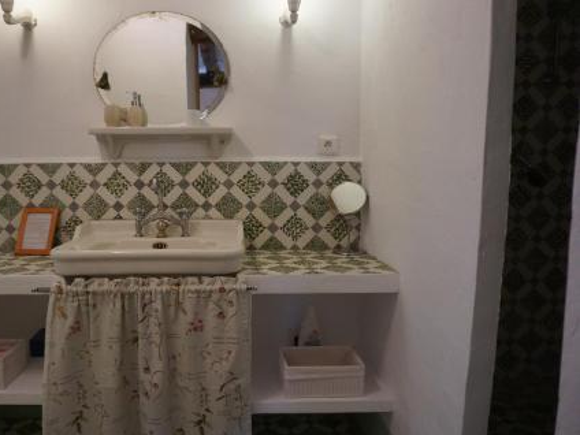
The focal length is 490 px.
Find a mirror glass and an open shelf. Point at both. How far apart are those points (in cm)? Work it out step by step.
Mirror glass: pixel (163, 67), depth ≈ 165.1 cm
Open shelf: pixel (263, 396), depth ≈ 144.9 cm
Offset in the image plane ≈ 108.7 cm
Depth offset = 165.1 − 144.9 = 20.2 cm
Total distance = √(offset in the image plane² + depth offset²) = √(108.7² + 20.2²) = 110.6 cm
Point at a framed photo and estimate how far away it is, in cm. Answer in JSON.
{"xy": [37, 231], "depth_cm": 167.8}
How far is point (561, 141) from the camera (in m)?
1.465
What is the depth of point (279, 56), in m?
1.655
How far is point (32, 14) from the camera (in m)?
1.616
